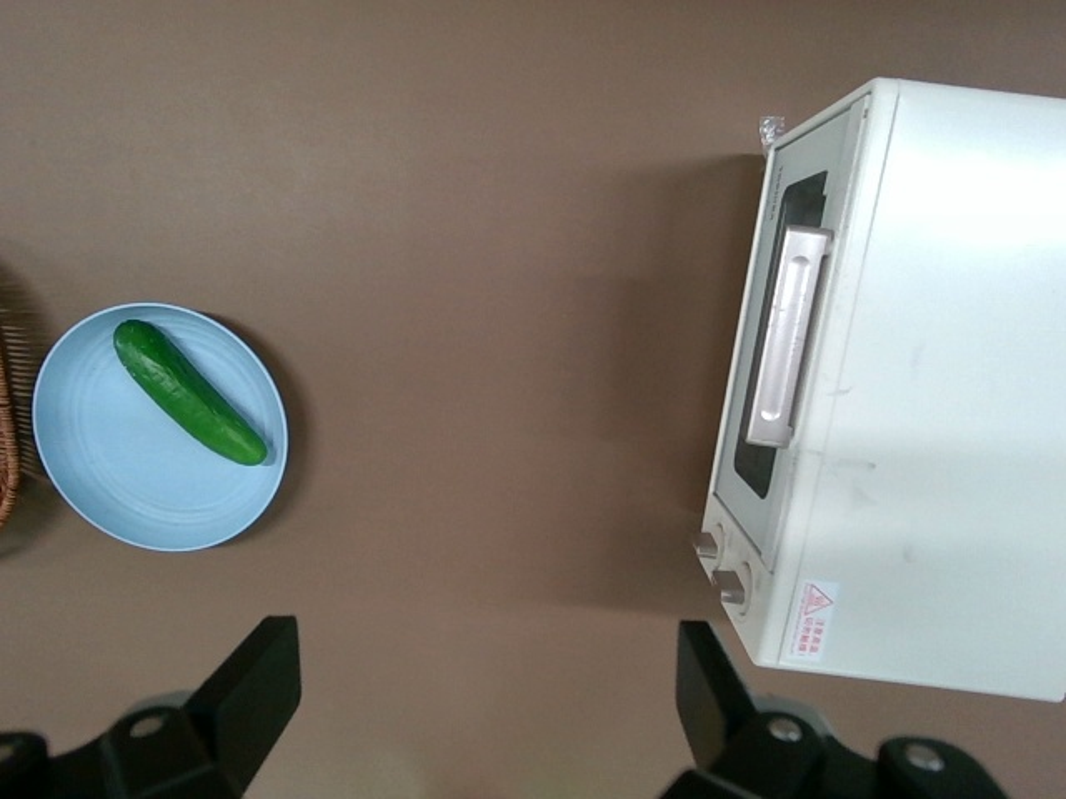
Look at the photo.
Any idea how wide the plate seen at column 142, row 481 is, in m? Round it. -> 0.22 m wide.
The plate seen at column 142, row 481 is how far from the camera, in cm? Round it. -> The depth is 59 cm.
